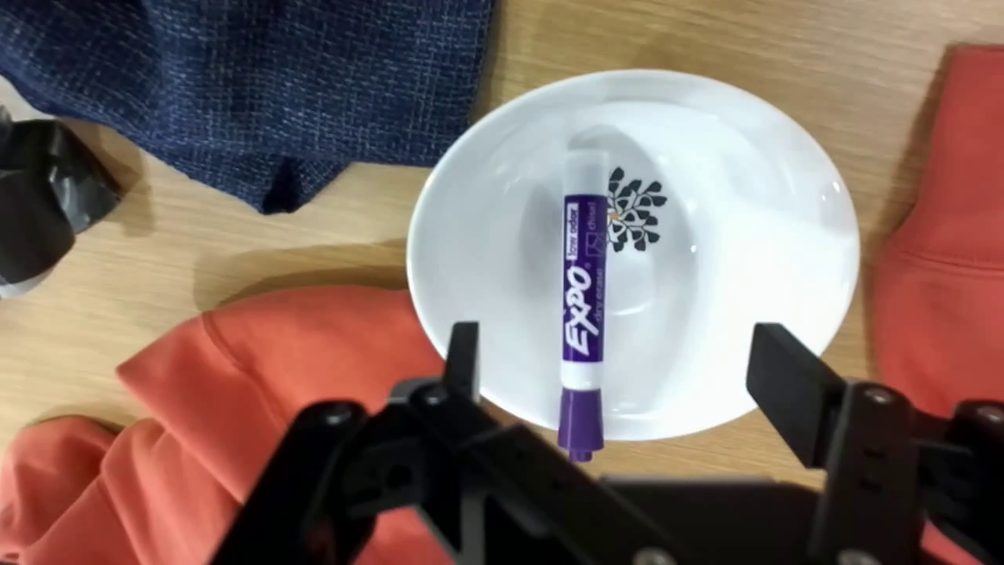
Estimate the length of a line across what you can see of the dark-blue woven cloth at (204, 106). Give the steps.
Physical span ≈ 17.5 cm
Opposite edges: (36, 106), (470, 106)
Span in the image = 470 - 36 = 434 px
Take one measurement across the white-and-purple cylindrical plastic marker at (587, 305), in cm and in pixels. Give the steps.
Physical span ≈ 1.6 cm
Opposite edges: (563, 305), (604, 306)
Span in the image = √((604 - 563)² + (306 - 305)²) = 41 px
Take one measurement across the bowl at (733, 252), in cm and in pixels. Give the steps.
Physical span ≈ 14.7 cm
Opposite edges: (407, 255), (859, 255)
Span in the image = 859 - 407 = 452 px
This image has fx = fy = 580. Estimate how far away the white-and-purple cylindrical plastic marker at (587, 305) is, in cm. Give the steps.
Distance = focal length × physical span / span in the image = 580 × 1.6 / 41 = 22.6 cm
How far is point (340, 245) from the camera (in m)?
0.28
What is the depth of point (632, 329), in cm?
26.6
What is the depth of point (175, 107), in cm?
21.3
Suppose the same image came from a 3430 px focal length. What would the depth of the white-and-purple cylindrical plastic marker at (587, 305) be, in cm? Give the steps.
Distance = focal length × physical span / span in the image = 3430 × 1.6 / 41 = 133.9 cm
